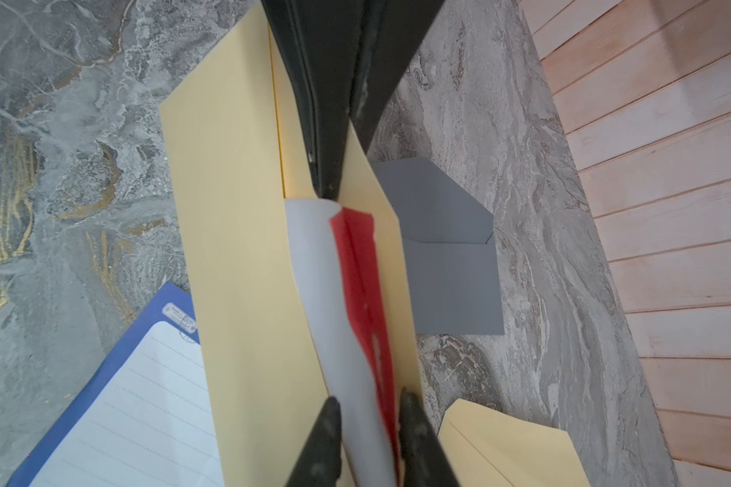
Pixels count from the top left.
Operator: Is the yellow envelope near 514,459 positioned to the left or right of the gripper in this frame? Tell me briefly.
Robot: I'd say right.
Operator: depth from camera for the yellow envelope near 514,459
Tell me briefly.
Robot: The camera is 33 cm from the yellow envelope near 514,459.
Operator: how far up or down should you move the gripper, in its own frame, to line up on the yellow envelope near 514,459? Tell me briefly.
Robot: The gripper should go 25 cm down.
